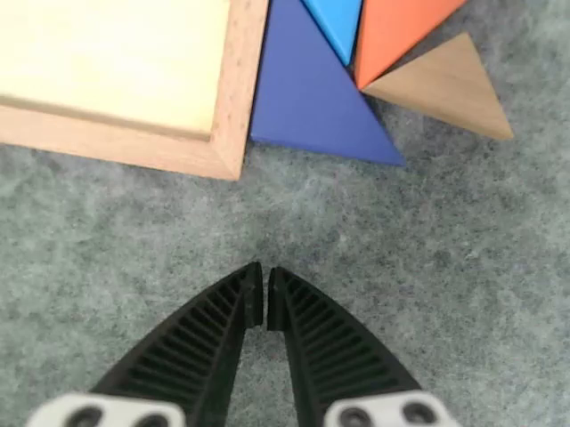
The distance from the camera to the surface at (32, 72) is 11.1 centimeters.
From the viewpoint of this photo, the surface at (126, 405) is 7.1 centimeters away.
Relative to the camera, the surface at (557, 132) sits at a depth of 13.8 centimeters.
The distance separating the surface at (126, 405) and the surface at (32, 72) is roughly 9.4 centimeters.
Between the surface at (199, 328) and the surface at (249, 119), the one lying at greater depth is the surface at (249, 119).
